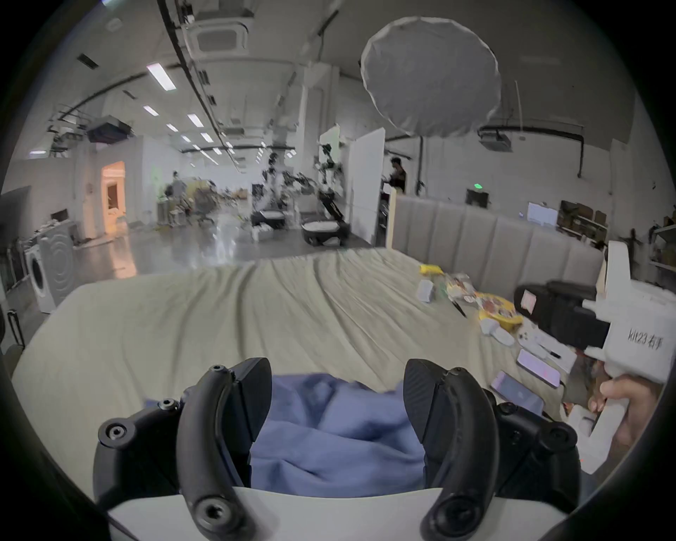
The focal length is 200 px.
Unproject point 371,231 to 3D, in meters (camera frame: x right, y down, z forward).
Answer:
(0.501, -0.603, 2.950)

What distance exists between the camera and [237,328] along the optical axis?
465 millimetres

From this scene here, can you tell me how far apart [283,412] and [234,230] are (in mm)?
4264

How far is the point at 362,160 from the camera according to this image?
9.735 ft

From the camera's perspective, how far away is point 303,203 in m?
4.706

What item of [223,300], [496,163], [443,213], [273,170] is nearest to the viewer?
[223,300]

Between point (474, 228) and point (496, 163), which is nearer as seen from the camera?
point (474, 228)

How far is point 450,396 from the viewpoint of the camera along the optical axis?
62mm

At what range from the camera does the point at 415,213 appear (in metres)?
1.018

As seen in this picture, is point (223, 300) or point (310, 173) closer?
point (223, 300)

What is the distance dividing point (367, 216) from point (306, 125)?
4089mm

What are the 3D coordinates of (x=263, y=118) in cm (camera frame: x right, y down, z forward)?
(-261.4, -537.6, 540.6)

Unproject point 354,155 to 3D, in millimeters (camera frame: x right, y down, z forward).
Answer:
(292, -2101, 3248)

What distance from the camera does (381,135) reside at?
2.360 meters

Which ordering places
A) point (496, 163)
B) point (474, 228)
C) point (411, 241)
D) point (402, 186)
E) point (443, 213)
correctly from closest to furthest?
point (474, 228) → point (443, 213) → point (411, 241) → point (402, 186) → point (496, 163)

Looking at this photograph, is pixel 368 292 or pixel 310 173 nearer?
pixel 368 292

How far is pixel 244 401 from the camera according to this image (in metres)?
0.072

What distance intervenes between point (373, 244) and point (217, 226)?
12.078 ft

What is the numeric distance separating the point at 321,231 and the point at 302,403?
103.93 inches

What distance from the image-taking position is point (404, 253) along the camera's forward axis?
1151 mm

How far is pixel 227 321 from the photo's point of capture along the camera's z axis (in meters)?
0.486

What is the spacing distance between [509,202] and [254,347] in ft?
23.593

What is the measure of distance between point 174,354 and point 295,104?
7.576 metres
